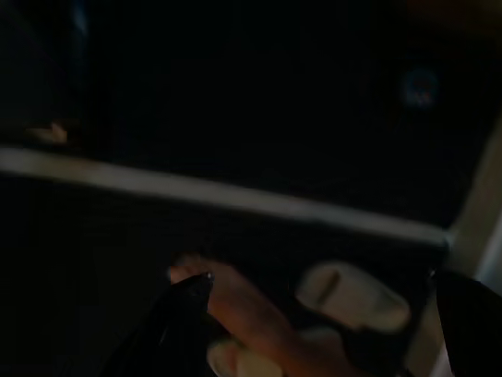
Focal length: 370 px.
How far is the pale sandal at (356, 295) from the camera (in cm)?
62.1
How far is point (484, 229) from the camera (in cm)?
63.3
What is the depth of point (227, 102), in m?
0.526
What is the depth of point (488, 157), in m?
0.632
